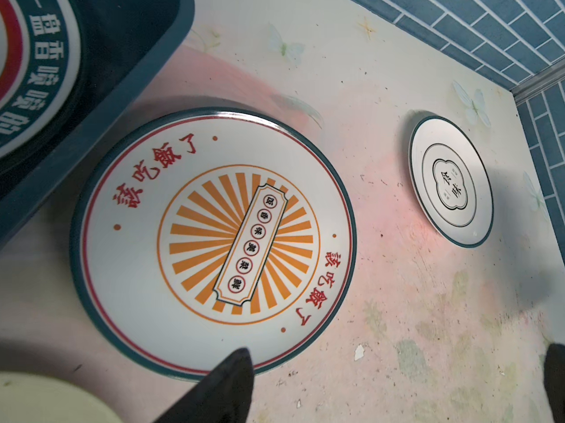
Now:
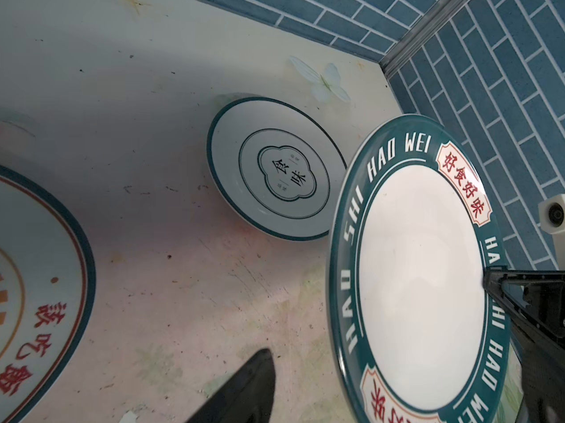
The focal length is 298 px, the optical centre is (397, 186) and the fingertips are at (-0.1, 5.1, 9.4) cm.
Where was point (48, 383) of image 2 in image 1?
[336, 308]
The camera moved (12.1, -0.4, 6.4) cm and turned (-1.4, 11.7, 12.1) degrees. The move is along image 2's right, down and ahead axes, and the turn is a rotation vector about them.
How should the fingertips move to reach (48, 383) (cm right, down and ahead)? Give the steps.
Same point in image 1: (336, 308)
Lens distortion: small
With the camera's turn undone = (336, 308) rotated by (1.4, -11.7, -12.1) degrees = (299, 323)
Parallax in x = 299 - 48 = 251 px
Pixels from centre = 299 - 397 = -98 px
Depth = (focal length * move right - pixels from centre * move ahead) / parallax = (298 * 12.1 - (-98) * 6.4) / 251 = (3605.8 - (-627.2)) / 251 = 4233 / 251 = 16.9 cm
Right of the camera: about -20.0 cm
Down from the camera: about 10.4 cm
From the fingertips = (right, down, depth) - fingertips = (-20.0, 10.4, 16.9) - (-0.1, 5.1, 9.4) = (-19.9, 5.3, 7.5) cm
If I closed now, would that point be between the fingertips? no
